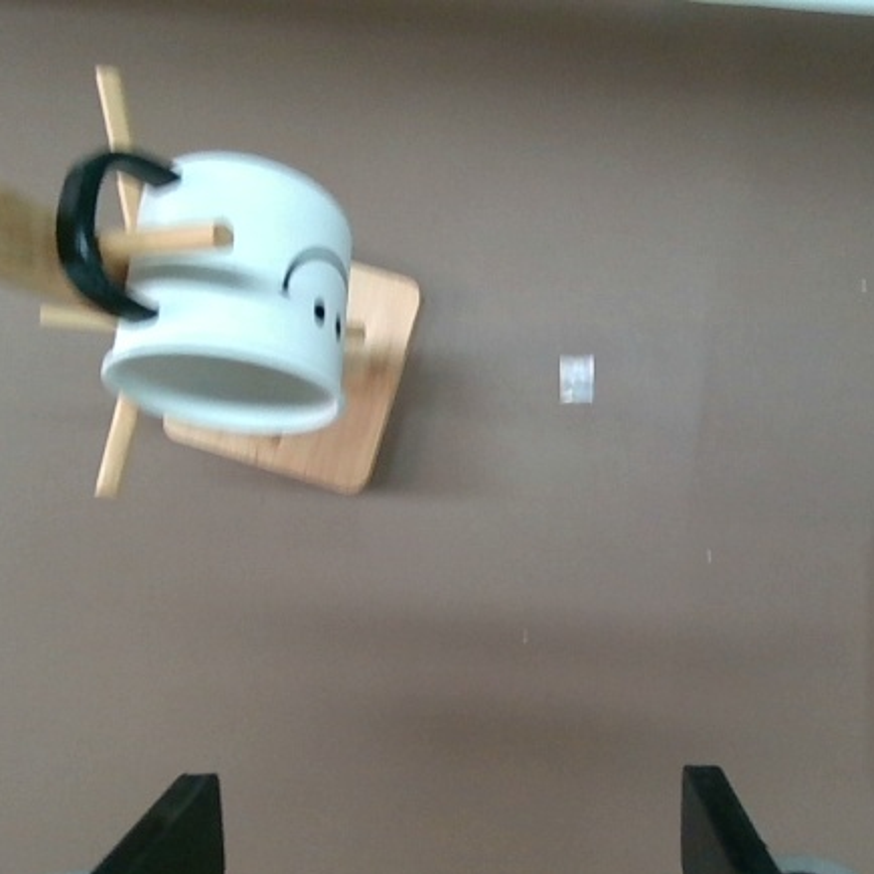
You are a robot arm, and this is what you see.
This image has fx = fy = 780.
Seen from my wrist camera, is the cup near x=234, y=297 above or below my line, and how far (inches)? Roughly is fine.
Answer:
5 up
Left of the end effector or right of it, where's the cup near x=234, y=297?
Answer:
left
